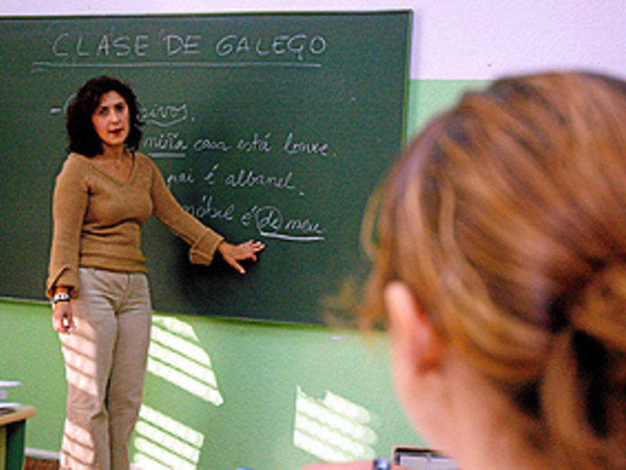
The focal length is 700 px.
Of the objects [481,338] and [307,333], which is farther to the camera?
[307,333]

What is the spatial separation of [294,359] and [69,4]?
2.00 m

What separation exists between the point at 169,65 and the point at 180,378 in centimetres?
143

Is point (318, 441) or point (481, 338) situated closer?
point (481, 338)

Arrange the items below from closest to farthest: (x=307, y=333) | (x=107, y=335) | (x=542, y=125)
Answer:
(x=542, y=125) < (x=107, y=335) < (x=307, y=333)

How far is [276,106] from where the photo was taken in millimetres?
3076

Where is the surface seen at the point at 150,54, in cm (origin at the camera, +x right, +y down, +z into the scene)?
(-75, -83, 322)

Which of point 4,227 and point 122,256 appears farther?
point 4,227

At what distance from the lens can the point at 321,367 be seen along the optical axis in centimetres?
305

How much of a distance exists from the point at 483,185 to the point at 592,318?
0.09 m

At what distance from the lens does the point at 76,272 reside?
2543 millimetres

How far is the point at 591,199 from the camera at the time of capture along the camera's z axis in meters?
0.37

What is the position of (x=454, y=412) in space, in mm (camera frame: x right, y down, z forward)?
(86, 108, 424)

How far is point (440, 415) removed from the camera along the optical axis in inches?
17.1

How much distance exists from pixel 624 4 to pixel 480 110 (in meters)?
2.82

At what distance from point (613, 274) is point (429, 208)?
104mm

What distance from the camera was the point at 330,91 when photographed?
3.01 metres

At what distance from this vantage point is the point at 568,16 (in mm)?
2873

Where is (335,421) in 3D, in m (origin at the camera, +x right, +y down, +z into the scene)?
(0.10, 0.81, 3.04)

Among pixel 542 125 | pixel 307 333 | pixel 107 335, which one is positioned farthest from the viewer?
pixel 307 333

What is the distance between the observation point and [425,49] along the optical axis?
2964 mm

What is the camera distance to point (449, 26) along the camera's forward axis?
2958mm

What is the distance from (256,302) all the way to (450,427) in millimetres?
2657
